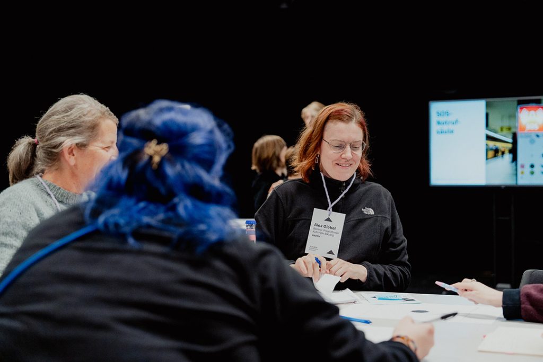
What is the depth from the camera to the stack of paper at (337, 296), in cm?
200.4
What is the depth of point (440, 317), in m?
1.718
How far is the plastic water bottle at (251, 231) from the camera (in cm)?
220.9
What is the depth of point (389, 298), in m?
1.995
